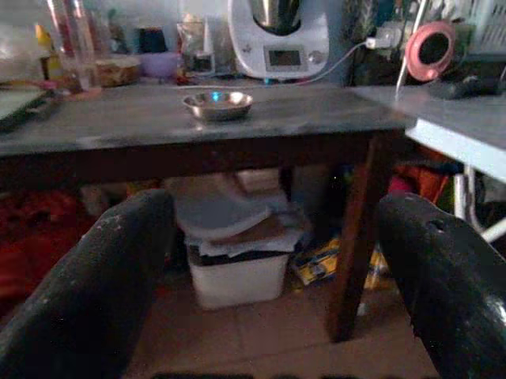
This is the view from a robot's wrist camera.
grip width for the lilac bowl at pixel [159, 65]	7 cm
the small steel bowl at pixel [209, 108] distance from lens	56 cm
the lilac bowl at pixel [159, 65] distance from viewpoint	89 cm
max dimension of the lilac bowl at pixel [159, 65]	10 cm
